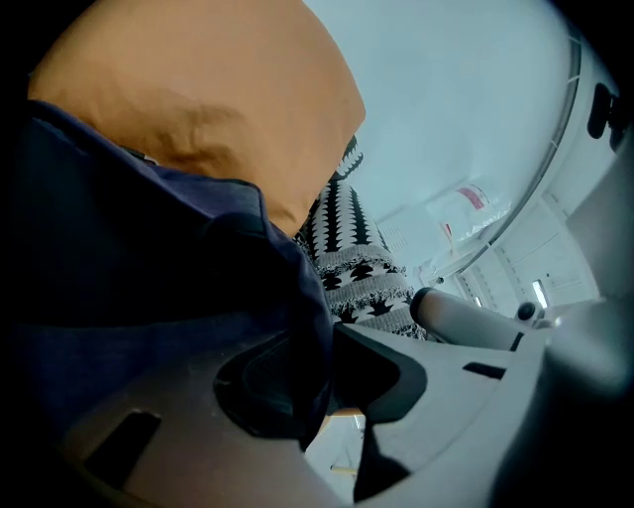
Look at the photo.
Between the spot at pixel 411,233 and the spot at pixel 324,254, the one that comes first in depth is the spot at pixel 324,254.
The spot at pixel 397,252 is at a depth of 707 mm.
Comparing how far the spot at pixel 307,156 and the spot at pixel 381,218 are from the camera, the nearer is the spot at pixel 307,156.
The distance from the camera to the spot at pixel 413,271 is 704 mm.
From the look of it, the spot at pixel 407,161 is 521 mm from the camera.
